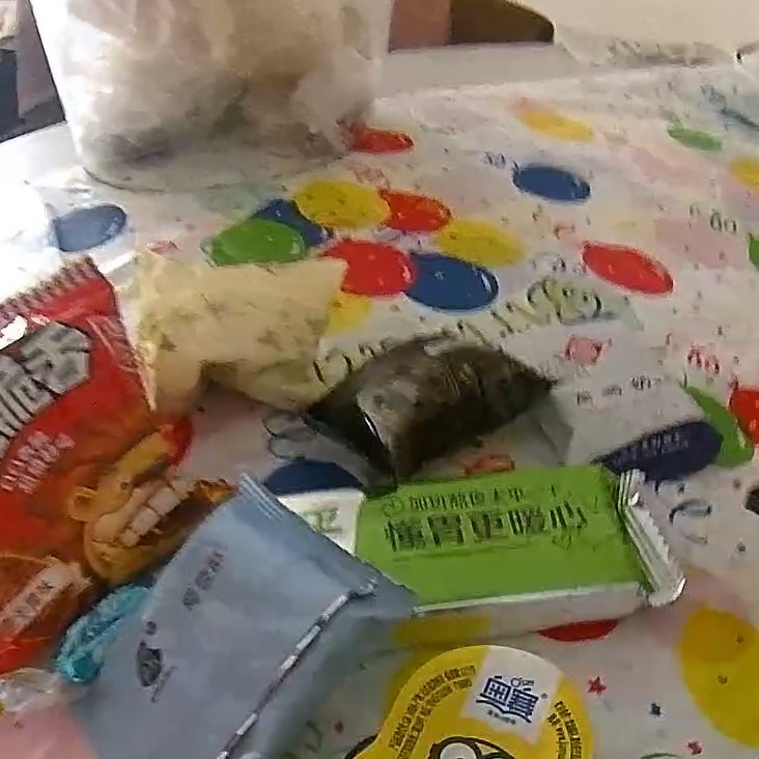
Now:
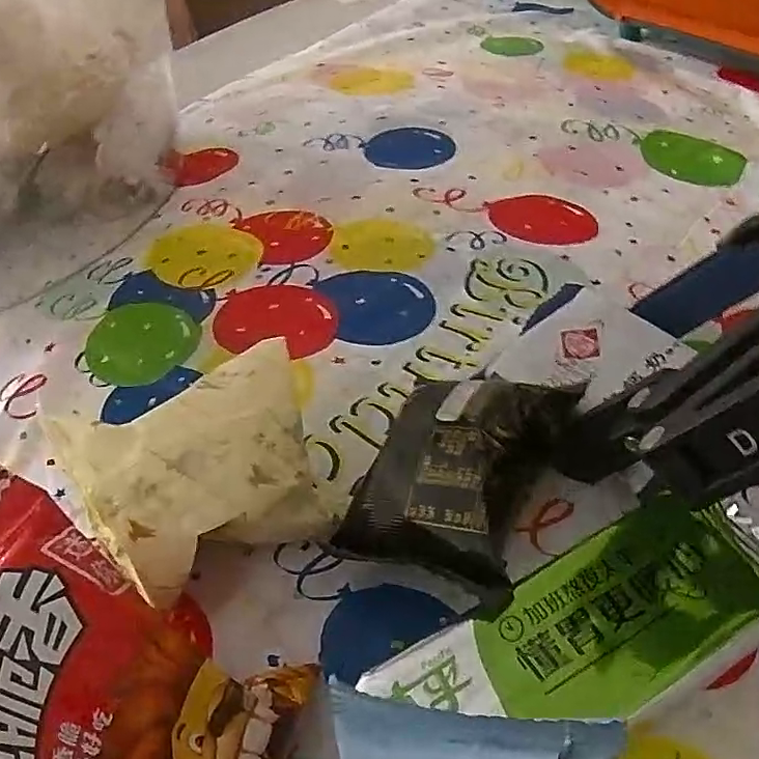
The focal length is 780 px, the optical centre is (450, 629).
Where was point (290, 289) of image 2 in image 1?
[390, 249]
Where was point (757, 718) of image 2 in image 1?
[580, 678]
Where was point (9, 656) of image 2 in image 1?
[29, 374]
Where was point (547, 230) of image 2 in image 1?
[625, 277]
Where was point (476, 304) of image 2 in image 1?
[529, 307]
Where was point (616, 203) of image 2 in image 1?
[700, 278]
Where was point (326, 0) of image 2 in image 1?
[564, 53]
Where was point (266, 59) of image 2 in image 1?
[484, 82]
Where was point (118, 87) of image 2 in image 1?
[325, 50]
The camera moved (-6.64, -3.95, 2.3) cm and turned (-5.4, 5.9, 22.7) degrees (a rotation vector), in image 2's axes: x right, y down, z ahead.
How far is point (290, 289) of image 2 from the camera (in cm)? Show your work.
Match in image 1: (390, 249)
Lens distortion: too large to triangulate
Depth ≈ 27.5 cm
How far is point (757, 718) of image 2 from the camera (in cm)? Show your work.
Match in image 1: (580, 678)
Lens distortion: too large to triangulate
Depth ≈ 18.9 cm
